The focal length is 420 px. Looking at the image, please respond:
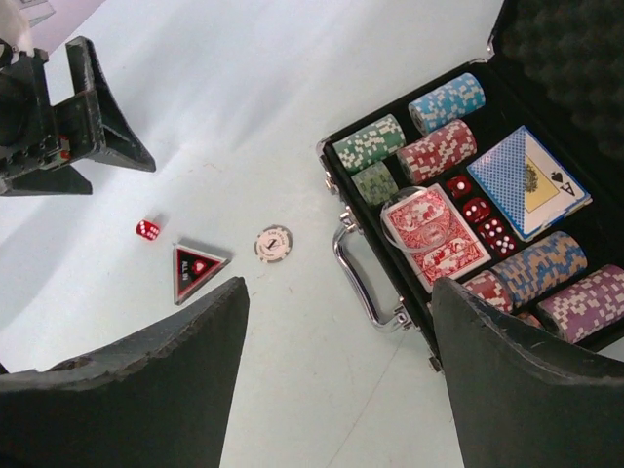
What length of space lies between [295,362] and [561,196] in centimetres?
28.2

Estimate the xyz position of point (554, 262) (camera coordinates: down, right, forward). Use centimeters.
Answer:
(2.3, 19.6, 32.6)

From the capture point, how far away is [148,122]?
560 mm

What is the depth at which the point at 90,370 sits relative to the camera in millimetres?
75

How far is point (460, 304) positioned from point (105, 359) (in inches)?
3.29

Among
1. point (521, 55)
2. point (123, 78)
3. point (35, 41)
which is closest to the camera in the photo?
point (521, 55)

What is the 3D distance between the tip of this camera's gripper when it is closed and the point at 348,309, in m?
0.261

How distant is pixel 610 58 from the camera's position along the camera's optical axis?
319 millimetres

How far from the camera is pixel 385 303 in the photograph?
395 millimetres

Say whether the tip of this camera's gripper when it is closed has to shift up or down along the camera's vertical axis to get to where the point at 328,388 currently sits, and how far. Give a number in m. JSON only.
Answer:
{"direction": "down", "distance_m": 0.122}

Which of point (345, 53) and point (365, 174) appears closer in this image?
point (365, 174)

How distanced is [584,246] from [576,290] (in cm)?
5.8

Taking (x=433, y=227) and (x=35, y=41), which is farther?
(x=35, y=41)

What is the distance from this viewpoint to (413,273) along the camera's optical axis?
1.224 ft

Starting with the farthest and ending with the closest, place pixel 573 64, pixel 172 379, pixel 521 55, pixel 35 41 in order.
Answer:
1. pixel 35 41
2. pixel 521 55
3. pixel 573 64
4. pixel 172 379

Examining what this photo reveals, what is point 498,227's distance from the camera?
0.369m

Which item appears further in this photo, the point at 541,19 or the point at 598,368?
the point at 541,19

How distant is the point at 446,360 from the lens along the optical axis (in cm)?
12.7

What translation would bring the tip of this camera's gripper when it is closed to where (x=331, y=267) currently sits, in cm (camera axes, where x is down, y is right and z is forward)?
(1.6, 1.0, 27.4)

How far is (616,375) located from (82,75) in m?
0.402

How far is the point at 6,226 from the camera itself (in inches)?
21.66

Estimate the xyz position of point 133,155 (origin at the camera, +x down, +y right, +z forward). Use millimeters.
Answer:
(-72, -163, 395)

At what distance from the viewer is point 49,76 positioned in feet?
2.110

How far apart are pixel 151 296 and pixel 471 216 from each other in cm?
33.9

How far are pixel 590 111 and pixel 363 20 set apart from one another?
30.8cm

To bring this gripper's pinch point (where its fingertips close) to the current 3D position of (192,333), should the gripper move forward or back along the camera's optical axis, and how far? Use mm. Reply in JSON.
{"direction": "back", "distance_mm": 51}

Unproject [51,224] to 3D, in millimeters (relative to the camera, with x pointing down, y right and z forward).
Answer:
(-11, -319, 533)
